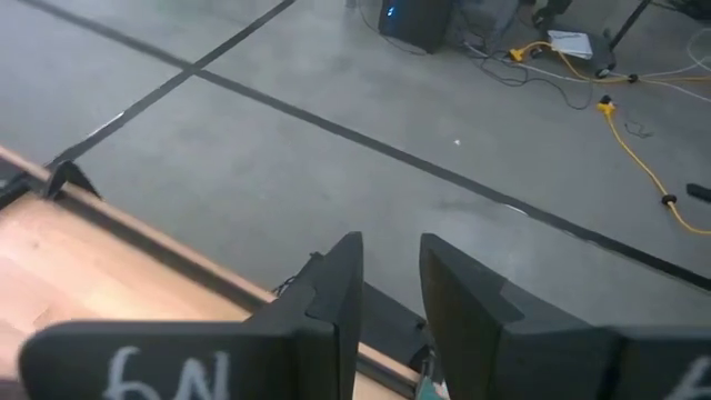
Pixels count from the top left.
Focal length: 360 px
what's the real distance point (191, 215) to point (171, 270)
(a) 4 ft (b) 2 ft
(a)
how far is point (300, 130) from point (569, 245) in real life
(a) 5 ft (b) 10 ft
(a)
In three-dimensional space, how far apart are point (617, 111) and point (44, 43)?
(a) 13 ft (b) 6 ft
(a)
